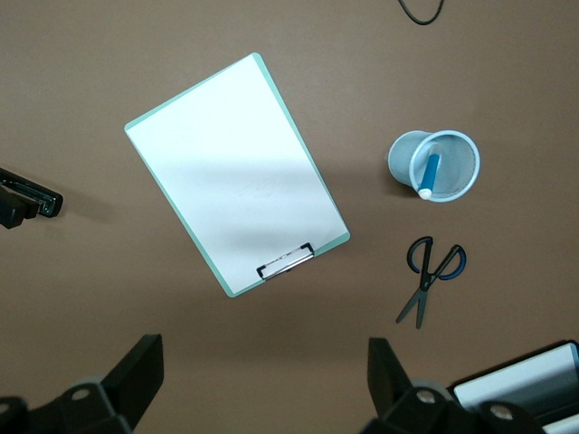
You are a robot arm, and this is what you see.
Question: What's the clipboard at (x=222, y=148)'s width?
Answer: Approx. 22.3 cm

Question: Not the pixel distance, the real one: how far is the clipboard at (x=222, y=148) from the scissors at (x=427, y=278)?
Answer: Approx. 38.5 cm

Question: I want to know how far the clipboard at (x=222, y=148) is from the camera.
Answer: Approx. 51.5 cm

